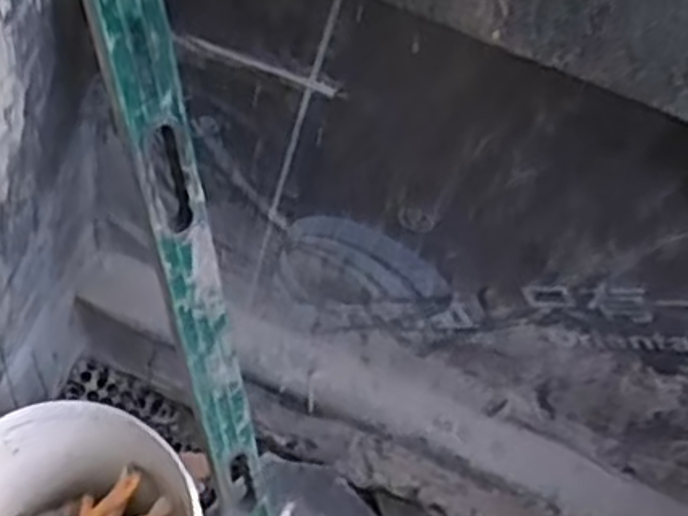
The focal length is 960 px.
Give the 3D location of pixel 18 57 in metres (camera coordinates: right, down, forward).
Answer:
(-0.252, -0.157, 0.722)

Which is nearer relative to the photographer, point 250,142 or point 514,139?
point 514,139

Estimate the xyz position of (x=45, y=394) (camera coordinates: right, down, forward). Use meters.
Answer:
(-0.399, 0.182, 1.230)

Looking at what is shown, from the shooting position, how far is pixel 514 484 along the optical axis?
1.223 metres

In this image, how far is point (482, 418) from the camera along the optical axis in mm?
1234

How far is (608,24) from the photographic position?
2.008 ft

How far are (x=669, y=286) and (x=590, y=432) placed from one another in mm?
310

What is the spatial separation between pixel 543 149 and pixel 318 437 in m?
0.642

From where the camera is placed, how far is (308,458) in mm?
1376

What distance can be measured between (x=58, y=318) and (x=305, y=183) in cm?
41.3

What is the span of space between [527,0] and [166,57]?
29.5 cm

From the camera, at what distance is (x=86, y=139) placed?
100.1cm

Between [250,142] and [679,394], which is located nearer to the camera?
[250,142]

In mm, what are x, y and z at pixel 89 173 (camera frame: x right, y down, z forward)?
(-289, -97, 1063)

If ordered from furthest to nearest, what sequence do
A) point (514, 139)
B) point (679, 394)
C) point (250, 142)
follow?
1. point (679, 394)
2. point (250, 142)
3. point (514, 139)

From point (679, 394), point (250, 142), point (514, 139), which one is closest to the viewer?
point (514, 139)

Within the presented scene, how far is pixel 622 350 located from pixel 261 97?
0.440 meters

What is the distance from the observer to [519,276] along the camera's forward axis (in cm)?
99.3

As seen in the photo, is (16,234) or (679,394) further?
(679,394)

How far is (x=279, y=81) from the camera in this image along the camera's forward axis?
84.4 centimetres

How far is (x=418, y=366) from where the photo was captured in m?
1.215

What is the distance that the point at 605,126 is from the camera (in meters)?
0.781

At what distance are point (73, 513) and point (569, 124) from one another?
0.744m
